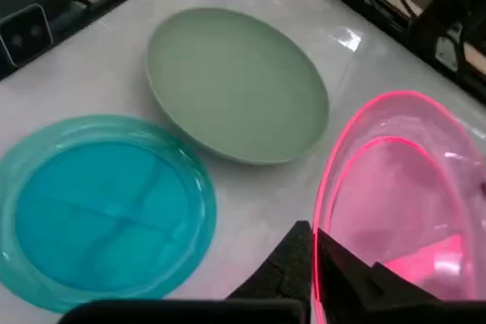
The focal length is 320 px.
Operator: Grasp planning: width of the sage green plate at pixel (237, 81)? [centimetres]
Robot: 18.8
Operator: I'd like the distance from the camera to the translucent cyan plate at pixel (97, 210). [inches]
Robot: 9.4
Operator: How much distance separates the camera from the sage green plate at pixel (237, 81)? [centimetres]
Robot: 35.8
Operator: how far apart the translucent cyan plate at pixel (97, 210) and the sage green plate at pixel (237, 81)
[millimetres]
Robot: 198
